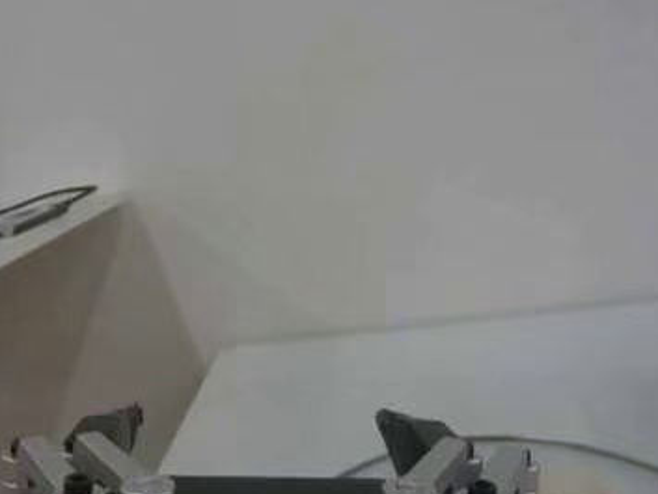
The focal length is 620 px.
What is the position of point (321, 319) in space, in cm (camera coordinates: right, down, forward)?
(-1.1, 8.4, 70.8)

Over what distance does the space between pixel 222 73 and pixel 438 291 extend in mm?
332

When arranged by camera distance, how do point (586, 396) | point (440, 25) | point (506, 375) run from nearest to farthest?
point (586, 396)
point (506, 375)
point (440, 25)

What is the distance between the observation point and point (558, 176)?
66.3 centimetres

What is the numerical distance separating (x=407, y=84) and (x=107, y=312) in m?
0.431

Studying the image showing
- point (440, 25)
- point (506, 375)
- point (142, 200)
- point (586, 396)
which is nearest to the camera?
point (586, 396)

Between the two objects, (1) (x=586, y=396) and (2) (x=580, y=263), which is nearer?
(1) (x=586, y=396)

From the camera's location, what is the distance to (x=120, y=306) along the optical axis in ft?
2.353

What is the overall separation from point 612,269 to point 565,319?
0.246 feet

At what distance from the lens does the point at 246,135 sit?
0.665 metres

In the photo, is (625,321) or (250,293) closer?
(625,321)

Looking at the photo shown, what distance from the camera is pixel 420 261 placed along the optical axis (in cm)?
68.8

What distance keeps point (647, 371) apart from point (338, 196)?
0.326m

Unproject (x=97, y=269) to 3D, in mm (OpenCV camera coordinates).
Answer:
(-279, 27, 707)

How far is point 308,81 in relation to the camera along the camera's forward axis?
65.0 centimetres

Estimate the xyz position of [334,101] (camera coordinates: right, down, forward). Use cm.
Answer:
(0.3, -15.1, 65.4)

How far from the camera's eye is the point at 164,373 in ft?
2.410

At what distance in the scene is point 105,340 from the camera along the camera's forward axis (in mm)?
727

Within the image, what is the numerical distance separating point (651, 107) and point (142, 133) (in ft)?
1.697

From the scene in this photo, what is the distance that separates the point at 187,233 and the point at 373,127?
23.7 cm

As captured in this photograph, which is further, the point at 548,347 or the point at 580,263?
the point at 580,263

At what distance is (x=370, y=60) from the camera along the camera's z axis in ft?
2.111

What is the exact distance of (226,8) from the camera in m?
0.635
